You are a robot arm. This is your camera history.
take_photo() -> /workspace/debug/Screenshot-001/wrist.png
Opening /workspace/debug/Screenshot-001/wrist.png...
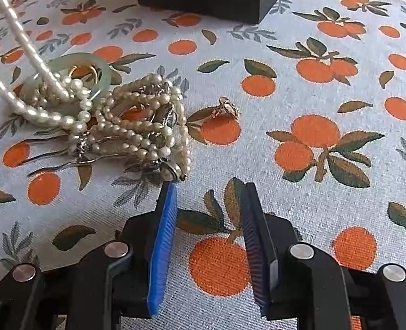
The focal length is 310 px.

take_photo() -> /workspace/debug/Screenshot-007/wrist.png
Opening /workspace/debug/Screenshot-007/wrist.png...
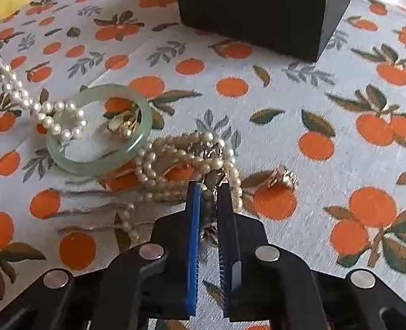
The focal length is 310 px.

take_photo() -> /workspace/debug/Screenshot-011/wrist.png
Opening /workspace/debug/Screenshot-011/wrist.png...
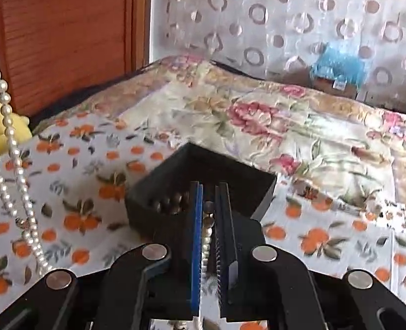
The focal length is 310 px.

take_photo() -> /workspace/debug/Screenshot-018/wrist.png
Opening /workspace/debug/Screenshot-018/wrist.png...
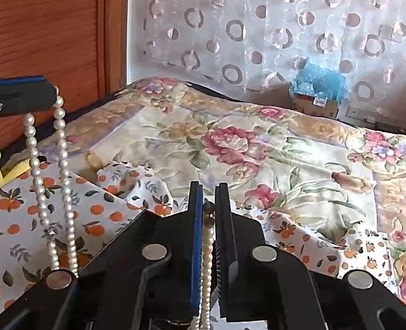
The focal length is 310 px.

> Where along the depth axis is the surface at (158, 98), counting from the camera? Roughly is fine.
Around 1.39 metres.
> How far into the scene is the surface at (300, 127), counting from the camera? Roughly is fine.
The camera is 1.31 metres from the surface at (300, 127).
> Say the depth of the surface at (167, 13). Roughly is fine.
Roughly 2.03 metres.
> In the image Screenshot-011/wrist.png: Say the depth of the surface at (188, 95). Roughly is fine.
1.31 metres, roughly.
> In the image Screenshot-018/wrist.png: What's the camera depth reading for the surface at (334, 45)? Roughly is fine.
The depth is 1.77 metres.
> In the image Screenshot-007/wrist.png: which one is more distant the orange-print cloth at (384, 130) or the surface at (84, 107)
I think the surface at (84, 107).
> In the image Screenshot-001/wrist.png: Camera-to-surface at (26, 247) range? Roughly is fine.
Somewhere near 0.13 metres.
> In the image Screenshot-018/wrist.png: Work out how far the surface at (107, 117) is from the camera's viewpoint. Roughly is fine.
I'd say 1.17 metres.
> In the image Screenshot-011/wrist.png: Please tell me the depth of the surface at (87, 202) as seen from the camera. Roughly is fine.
About 0.38 metres from the camera.
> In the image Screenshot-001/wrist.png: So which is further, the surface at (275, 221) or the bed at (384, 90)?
The bed at (384, 90), by depth.
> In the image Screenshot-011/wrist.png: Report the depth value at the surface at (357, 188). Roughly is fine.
The surface at (357, 188) sits about 0.85 metres away.
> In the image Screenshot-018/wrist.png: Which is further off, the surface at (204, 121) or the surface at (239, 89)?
The more distant is the surface at (239, 89).
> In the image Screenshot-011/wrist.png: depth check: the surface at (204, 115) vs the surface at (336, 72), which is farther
It would be the surface at (336, 72).
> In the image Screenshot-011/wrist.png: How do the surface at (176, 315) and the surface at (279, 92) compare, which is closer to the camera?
the surface at (176, 315)
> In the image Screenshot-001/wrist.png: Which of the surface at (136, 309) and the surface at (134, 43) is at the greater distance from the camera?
The surface at (134, 43) is further away.
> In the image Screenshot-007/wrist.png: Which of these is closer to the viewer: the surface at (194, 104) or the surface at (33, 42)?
The surface at (194, 104) is closer.
